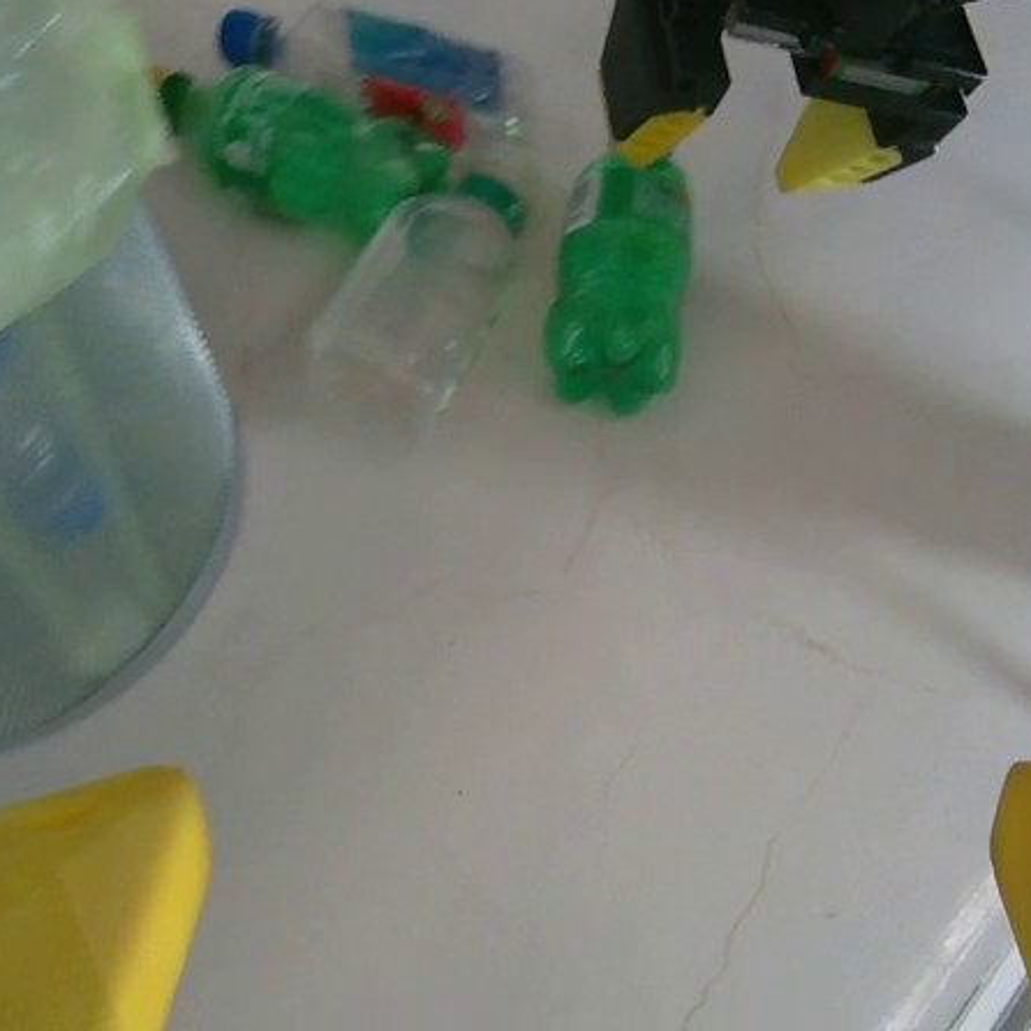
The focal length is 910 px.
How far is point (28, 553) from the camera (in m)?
0.254
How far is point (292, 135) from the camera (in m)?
0.412
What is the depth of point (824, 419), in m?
0.422
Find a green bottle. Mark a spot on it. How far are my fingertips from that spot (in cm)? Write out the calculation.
Where the fingertips would meet: pixel (599, 813), depth ≈ 9.4 cm
Green bottle: pixel (625, 234), depth ≈ 38.8 cm
Forward = object depth − fingertip depth = 38.8 − 9.4 = 29.4 cm
Right of the fingertips ≈ 1.6 cm
Down from the fingertips ≈ -13.7 cm
Straight-line distance = √(forward² + right² + down²) = √(29.4² + 1.6² + (-13.7)²) = 32.5 cm
